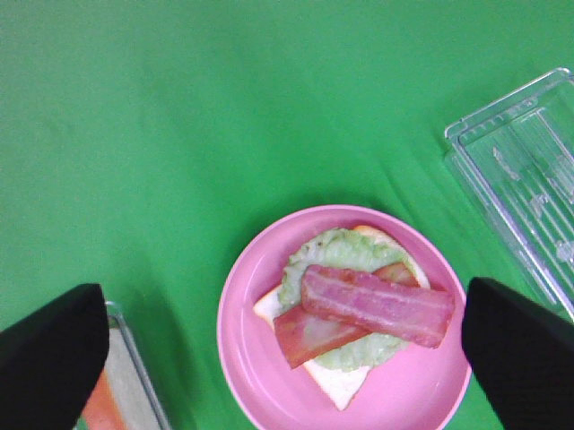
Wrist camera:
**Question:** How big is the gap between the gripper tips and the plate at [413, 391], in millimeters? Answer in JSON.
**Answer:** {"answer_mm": 305}

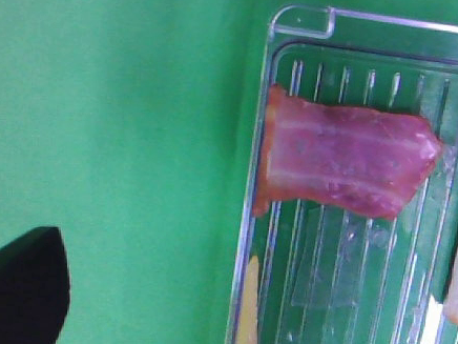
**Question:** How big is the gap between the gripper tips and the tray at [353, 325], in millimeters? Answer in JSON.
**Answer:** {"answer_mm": 148}

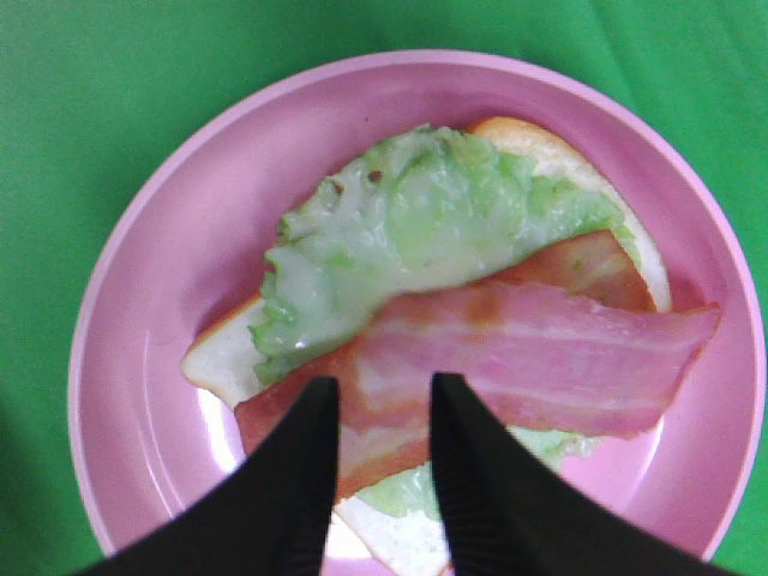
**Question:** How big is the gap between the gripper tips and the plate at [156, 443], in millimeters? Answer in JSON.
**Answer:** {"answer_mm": 101}

